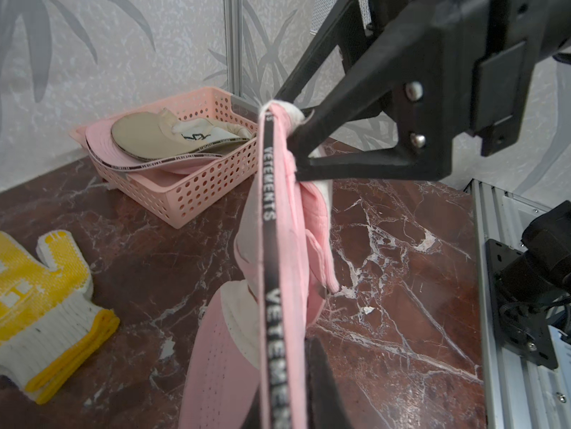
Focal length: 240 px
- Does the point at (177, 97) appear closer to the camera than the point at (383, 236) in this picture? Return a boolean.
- false
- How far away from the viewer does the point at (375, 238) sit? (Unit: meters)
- 0.413 metres
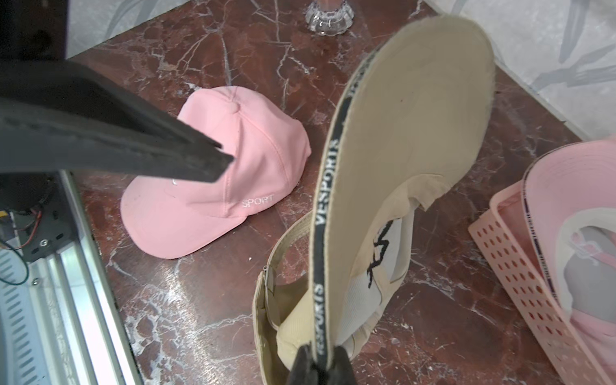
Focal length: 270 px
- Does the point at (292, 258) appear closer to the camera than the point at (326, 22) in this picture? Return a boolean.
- true
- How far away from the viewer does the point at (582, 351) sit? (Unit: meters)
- 0.259 metres
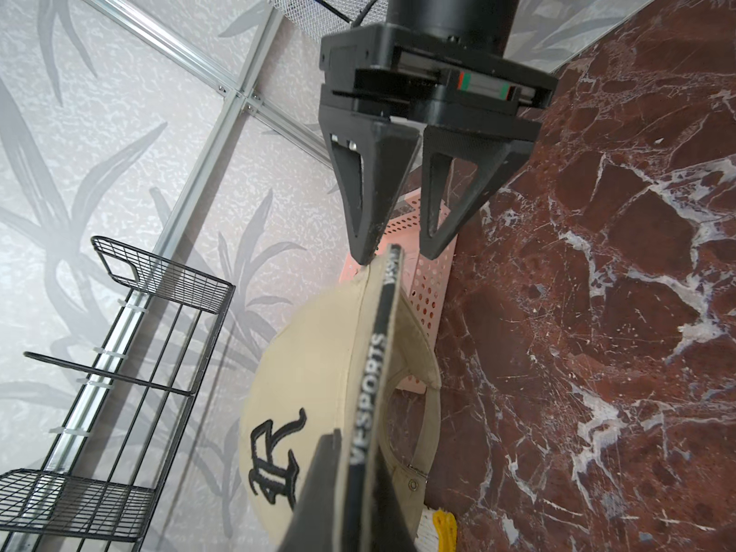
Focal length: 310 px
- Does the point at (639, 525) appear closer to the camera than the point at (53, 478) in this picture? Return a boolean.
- true
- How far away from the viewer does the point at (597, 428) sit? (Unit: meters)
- 0.290 metres
